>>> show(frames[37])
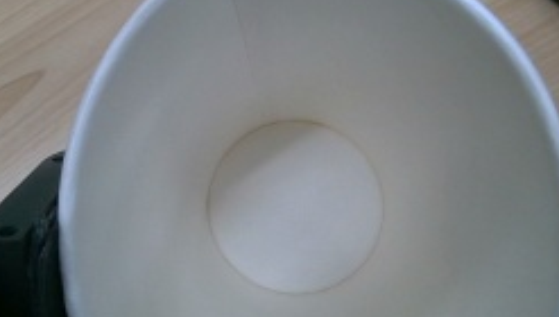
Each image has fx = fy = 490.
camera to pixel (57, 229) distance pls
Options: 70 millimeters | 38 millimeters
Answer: 70 millimeters
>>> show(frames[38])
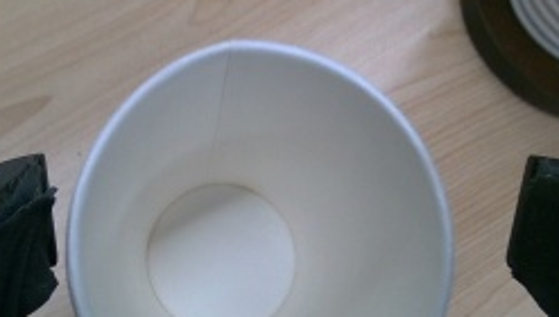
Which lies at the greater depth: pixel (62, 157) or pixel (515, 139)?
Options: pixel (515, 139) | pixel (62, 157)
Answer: pixel (515, 139)
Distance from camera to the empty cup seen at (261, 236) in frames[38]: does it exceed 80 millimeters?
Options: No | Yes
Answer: Yes
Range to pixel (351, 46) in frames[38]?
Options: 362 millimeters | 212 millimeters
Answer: 212 millimeters
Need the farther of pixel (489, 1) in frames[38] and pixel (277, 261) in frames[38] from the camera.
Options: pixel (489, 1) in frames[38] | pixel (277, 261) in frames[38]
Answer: pixel (489, 1) in frames[38]
